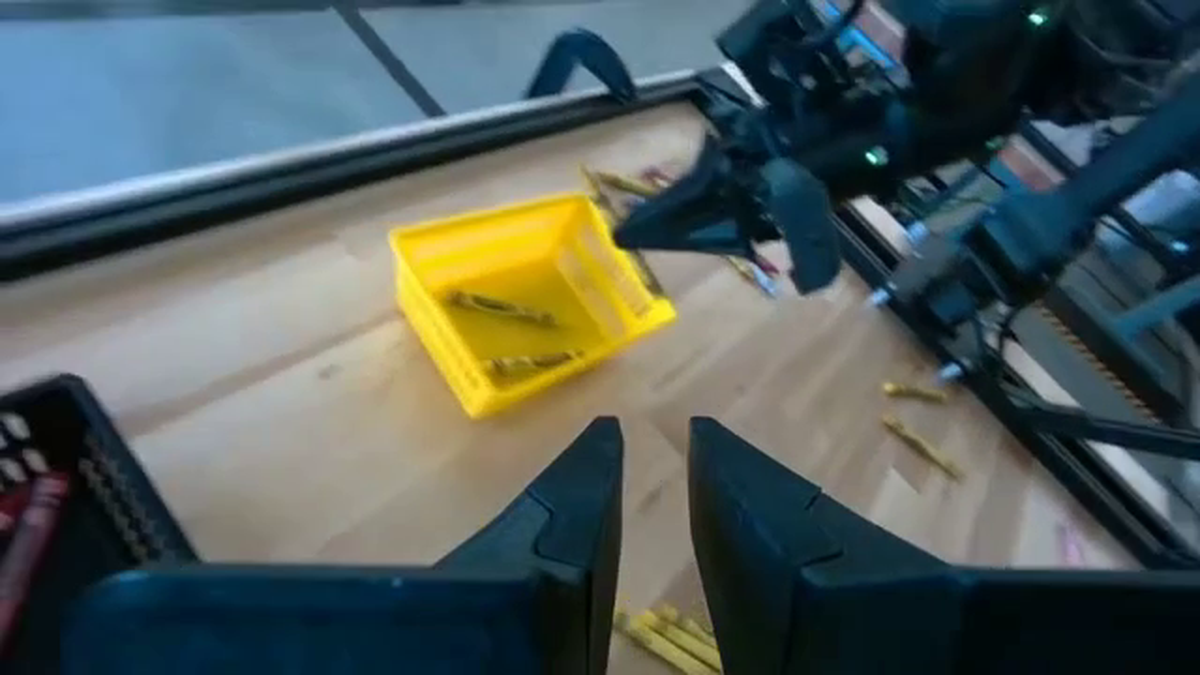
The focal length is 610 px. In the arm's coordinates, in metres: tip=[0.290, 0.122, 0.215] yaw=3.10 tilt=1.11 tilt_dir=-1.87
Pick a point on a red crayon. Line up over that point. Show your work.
Red crayon: at (51, 486)
Going straight down, the gripper lands: below the image
Gap right in the image ≈ -0.150 m
Gap up in the image ≈ 0.054 m
Image right, in the arm's axes = (cos(yaw), sin(yaw)) = (cos(3.10), sin(3.10)) = (-0.999, 0.042)
Image up, in the arm's axes = (-sin(yaw), cos(yaw)) = (-0.042, -0.999)
Move = gap right × image right + gap up × image up = -0.150 × (-0.999, 0.042) + 0.054 × (-0.042, -0.999) = (0.148, -0.060) m
Target = tip + move = (0.290, 0.122) + (0.148, -0.060) = (0.438, 0.062) m
Distance to move = √(0.148² + (-0.060)²) = 0.160 m
Already lined up (within 0.02 m)? 0.160 ≥ 0.02, so no
